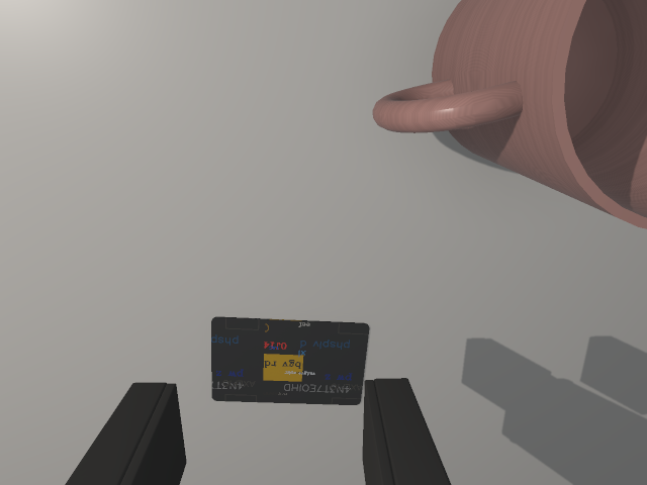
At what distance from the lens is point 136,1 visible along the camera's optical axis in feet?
0.67

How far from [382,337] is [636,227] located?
0.15 metres

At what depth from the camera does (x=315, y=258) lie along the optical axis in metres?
0.25

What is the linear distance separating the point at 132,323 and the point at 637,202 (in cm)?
23.4

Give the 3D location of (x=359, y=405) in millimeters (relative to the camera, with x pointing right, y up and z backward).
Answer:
(21, -96, -279)

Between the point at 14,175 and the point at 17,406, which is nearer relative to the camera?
the point at 14,175

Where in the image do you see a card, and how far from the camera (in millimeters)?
(287,361), 266 millimeters

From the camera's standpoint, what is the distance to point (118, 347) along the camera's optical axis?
259 mm

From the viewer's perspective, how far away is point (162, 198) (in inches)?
9.16

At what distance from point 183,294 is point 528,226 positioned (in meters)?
0.18

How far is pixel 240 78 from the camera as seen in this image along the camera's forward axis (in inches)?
8.50

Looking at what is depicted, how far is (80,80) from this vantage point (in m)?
0.21

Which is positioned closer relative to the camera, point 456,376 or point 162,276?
point 162,276

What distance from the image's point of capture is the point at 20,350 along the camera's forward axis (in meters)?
0.26

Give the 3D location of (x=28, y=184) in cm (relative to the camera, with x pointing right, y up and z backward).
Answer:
(-14.1, 2.8, -22.8)

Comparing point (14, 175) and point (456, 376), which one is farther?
point (456, 376)

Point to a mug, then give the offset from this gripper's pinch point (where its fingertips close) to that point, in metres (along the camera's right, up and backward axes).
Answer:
[536,95], offset (0.067, 0.079, -0.015)

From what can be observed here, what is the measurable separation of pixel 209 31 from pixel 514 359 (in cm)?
23.5

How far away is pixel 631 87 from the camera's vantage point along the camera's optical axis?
8.14 inches
